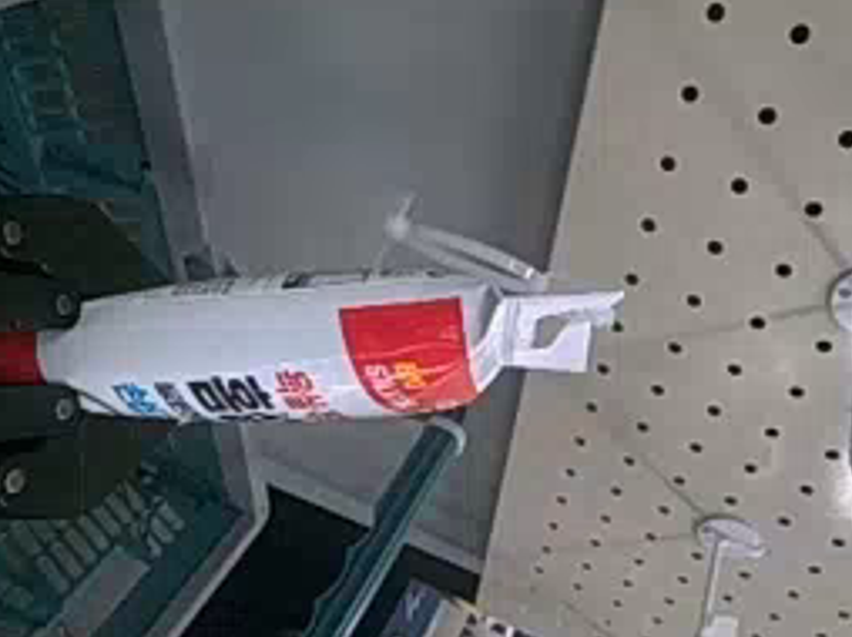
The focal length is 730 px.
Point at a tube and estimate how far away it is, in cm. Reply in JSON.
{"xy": [270, 346], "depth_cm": 10.4}
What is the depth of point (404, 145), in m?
0.377
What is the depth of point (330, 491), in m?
0.641
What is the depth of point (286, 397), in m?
0.107
